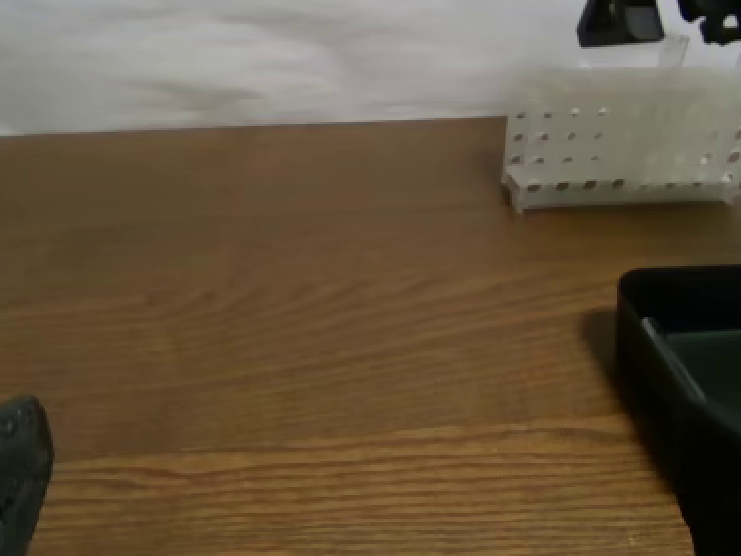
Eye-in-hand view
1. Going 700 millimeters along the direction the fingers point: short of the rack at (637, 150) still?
nope
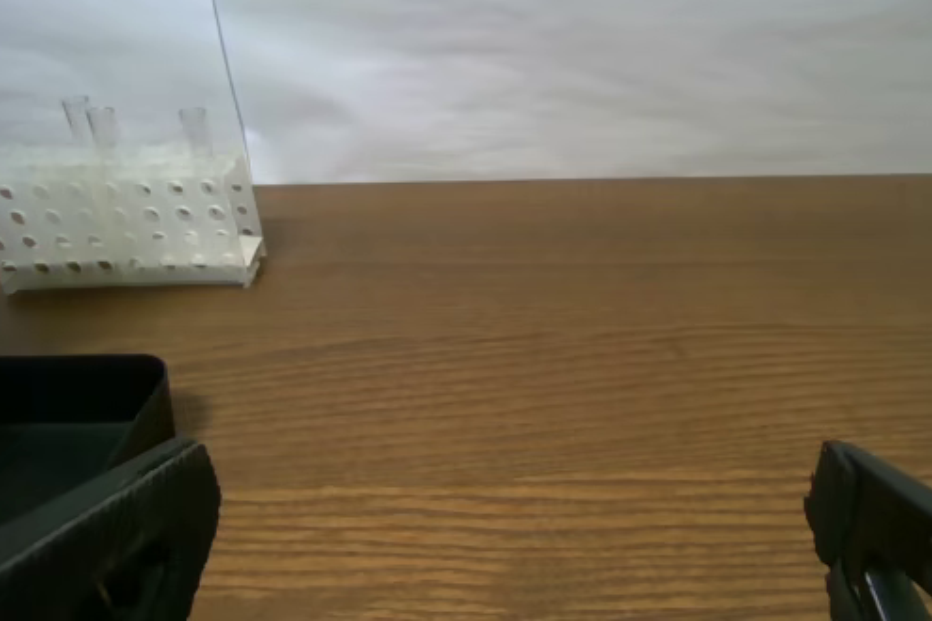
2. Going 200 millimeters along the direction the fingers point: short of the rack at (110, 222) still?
yep
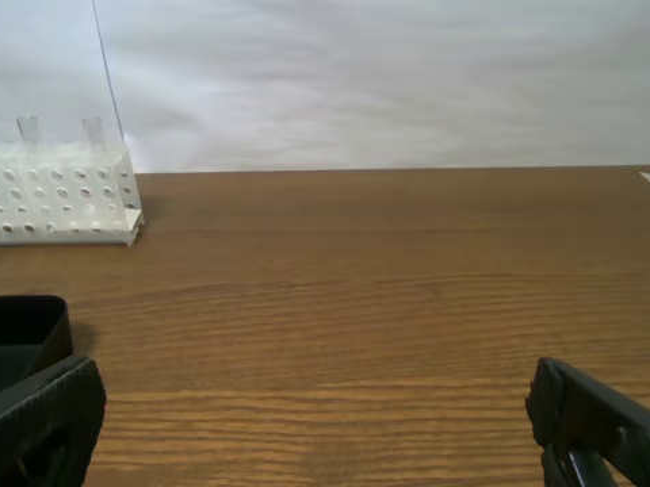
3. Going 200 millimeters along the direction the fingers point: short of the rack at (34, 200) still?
yep
